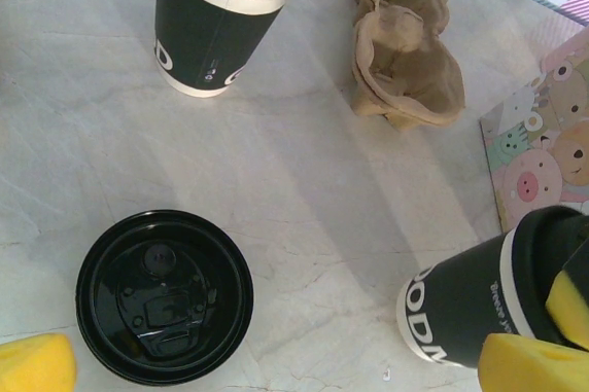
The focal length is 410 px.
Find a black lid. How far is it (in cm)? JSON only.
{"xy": [164, 287], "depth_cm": 22.2}
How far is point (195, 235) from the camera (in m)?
0.230
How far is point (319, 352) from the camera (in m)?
0.262
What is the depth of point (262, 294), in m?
0.262
